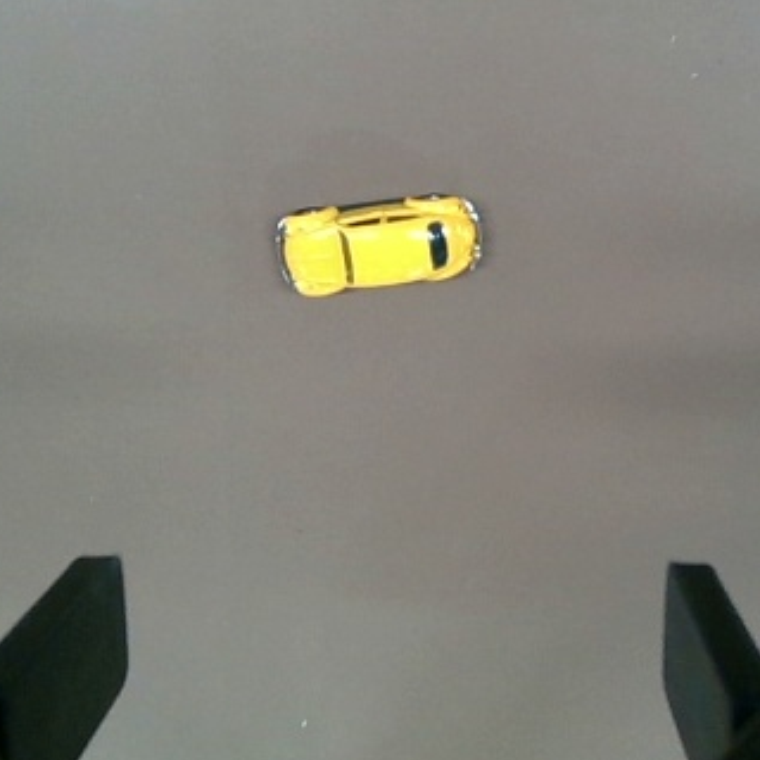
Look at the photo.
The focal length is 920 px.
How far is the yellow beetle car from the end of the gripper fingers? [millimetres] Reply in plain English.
About 333 mm straight-line.

